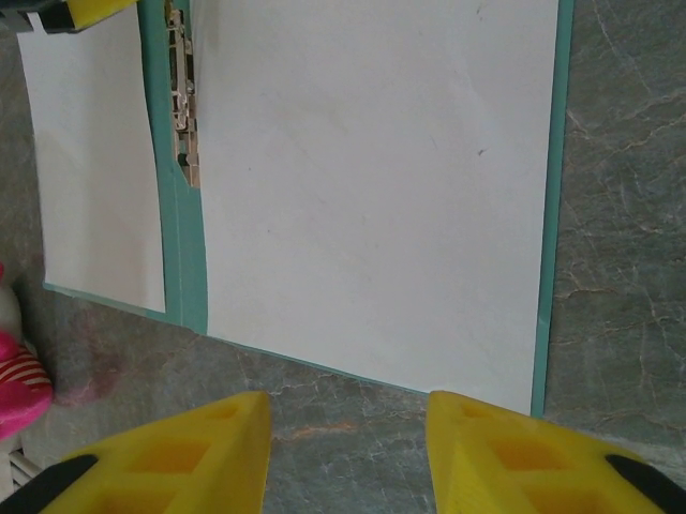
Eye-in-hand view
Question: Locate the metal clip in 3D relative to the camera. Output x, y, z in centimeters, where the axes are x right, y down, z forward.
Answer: [-10.6, -13.3, 26.1]

